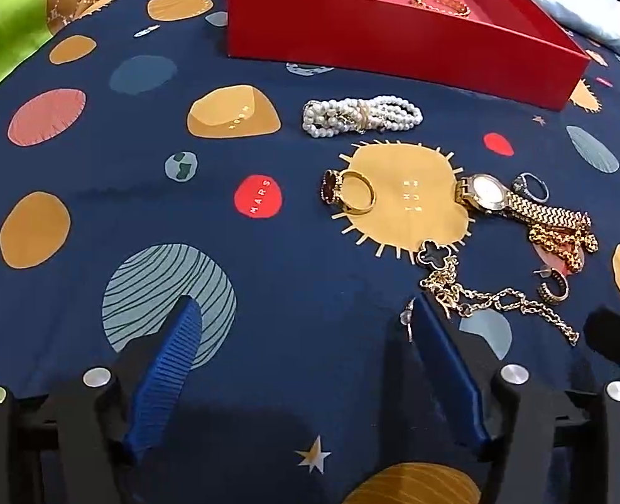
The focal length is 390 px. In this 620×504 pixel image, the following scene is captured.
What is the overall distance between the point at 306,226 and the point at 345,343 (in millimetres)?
49

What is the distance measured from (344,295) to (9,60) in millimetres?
275

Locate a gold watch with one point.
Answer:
[517,200]

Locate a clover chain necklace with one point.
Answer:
(486,290)

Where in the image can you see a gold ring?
[348, 190]

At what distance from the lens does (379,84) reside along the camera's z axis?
0.682 feet

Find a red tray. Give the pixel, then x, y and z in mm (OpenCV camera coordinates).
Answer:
(367, 38), at (33, -119, 193)

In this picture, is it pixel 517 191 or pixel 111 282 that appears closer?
pixel 111 282

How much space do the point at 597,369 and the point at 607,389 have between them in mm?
88

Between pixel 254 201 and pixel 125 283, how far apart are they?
60 mm

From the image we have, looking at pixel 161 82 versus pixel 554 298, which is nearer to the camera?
pixel 554 298

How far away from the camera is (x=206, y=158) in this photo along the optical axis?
16.2 centimetres

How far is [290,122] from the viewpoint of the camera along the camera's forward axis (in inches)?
7.10

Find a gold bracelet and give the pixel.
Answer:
[441, 1]

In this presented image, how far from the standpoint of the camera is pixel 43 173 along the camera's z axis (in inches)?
5.69

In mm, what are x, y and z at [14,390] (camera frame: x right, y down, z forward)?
(-99, 52, 97)

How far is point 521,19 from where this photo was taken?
0.258 meters

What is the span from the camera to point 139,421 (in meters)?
0.069

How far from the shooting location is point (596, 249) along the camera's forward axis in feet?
0.534

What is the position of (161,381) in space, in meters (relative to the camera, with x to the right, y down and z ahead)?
(-0.035, 0.032, 0.085)

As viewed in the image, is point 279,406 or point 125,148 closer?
point 279,406

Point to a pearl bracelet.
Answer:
(361, 115)

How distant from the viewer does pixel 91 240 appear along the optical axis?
132mm
